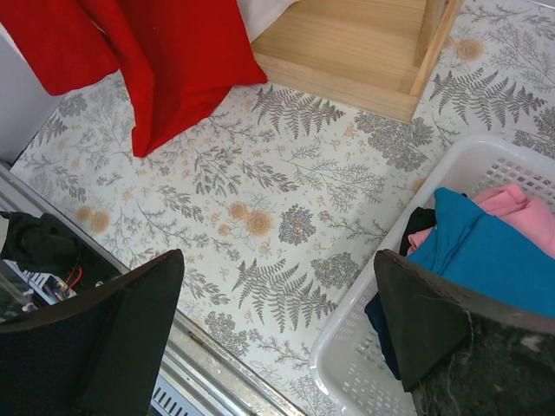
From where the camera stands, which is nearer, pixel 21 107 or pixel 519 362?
pixel 519 362

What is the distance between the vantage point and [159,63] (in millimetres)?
549

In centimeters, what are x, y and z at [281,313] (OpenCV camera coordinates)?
(0.1, 14.7, 49.4)

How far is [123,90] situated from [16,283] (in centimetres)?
40.7

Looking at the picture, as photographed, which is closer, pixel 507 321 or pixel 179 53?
pixel 507 321

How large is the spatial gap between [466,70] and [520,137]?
13.3cm

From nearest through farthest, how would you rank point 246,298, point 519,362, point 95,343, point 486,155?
point 519,362, point 95,343, point 486,155, point 246,298

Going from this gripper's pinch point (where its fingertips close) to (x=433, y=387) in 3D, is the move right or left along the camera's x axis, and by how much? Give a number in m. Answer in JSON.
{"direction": "right", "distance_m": 0.043}

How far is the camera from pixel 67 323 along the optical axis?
0.231 feet

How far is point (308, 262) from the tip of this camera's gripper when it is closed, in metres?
0.360

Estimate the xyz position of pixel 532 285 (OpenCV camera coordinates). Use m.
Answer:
(0.262, 0.076, 0.348)

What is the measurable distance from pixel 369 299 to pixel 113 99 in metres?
0.597

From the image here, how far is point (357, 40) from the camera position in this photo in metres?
0.569

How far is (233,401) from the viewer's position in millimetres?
478

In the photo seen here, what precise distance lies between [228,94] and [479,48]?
1.361 ft

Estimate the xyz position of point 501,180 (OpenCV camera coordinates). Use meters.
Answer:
(0.272, -0.039, 0.413)

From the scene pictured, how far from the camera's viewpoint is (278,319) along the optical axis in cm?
49.2

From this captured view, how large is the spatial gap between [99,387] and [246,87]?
0.582 metres

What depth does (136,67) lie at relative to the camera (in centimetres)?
44.6

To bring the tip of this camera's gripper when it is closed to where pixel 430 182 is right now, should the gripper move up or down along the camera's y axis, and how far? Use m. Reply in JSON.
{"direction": "up", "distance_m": 0.053}

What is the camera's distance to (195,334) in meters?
0.513

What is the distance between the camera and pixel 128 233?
579 mm

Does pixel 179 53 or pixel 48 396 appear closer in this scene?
pixel 48 396

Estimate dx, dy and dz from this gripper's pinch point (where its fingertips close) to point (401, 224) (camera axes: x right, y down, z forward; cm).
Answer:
(13.7, -0.4, 23.5)

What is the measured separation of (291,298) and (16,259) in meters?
0.392

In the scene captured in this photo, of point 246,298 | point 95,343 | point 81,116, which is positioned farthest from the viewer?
point 81,116

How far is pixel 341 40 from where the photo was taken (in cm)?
57.5
